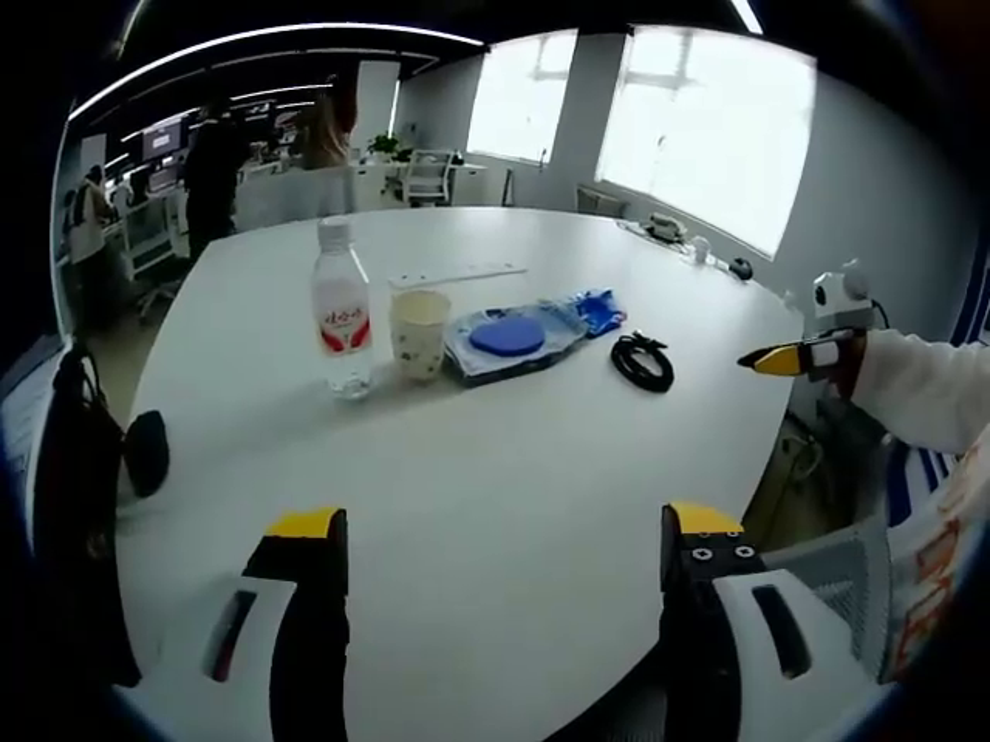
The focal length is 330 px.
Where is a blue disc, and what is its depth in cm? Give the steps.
Position in the image: (514, 336)
Edges: (469, 336), (543, 336)
Size in the image = 543 - 469 = 74 px
True size ~ 10.1 cm
Distance = focal length * true size / size in the image = 330 * 10.1 / 74 = 45.0 cm
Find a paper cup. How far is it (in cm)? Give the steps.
Position in the image: (421, 313)
Edges: (419, 291), (419, 381)
Size in the image = 381 - 291 = 90 px
True size ~ 9.9 cm
Distance = focal length * true size / size in the image = 330 * 9.9 / 90 = 36.3 cm
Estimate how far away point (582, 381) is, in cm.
40.7
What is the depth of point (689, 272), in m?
1.04
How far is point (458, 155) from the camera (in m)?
3.08
